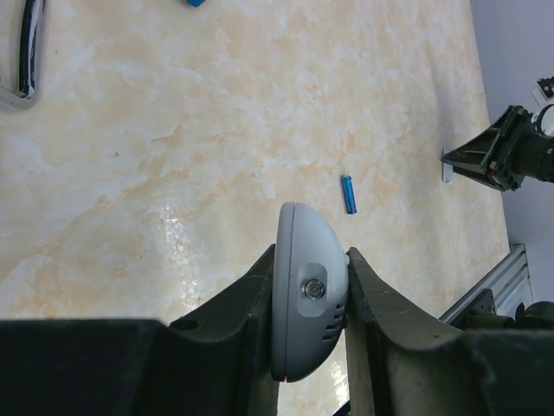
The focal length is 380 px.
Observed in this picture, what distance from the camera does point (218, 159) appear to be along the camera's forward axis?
12.84 inches

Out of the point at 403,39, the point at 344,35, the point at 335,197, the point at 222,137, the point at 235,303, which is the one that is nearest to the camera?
the point at 235,303

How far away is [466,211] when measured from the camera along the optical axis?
606 millimetres

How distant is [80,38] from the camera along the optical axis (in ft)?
0.874

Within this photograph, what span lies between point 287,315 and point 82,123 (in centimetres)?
23.1

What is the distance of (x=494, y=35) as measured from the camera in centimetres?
69.8

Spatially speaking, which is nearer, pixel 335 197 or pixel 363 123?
pixel 335 197

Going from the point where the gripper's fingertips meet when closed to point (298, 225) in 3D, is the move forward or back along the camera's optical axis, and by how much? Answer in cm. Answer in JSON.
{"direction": "back", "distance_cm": 5.0}

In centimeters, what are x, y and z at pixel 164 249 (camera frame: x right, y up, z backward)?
(-8.4, -3.1, -29.3)

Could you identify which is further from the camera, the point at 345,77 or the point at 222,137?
the point at 345,77

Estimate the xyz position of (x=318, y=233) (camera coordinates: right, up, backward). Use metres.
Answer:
(0.011, -0.007, -0.100)

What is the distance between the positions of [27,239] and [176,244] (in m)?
0.094

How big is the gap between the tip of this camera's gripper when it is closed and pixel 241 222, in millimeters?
193

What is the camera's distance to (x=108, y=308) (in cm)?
26.7

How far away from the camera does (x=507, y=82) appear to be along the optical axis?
70.6cm

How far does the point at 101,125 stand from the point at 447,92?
53.3cm

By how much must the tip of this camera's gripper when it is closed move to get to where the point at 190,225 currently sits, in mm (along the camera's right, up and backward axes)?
(-82, 5, -158)

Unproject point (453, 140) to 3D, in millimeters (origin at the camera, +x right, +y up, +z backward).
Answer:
(291, 111, -591)

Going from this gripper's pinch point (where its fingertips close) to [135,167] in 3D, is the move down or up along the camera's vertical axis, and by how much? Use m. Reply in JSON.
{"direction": "up", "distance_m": 0.049}

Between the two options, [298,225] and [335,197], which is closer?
[298,225]

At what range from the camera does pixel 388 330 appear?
0.236 ft

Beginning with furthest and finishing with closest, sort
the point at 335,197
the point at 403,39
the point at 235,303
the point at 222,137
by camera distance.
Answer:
the point at 403,39
the point at 335,197
the point at 222,137
the point at 235,303

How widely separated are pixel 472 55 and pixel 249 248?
595 mm

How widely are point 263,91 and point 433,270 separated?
35.8 cm

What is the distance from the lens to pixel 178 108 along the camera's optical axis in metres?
0.307

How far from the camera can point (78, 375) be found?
32 mm

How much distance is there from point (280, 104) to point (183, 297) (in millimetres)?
201
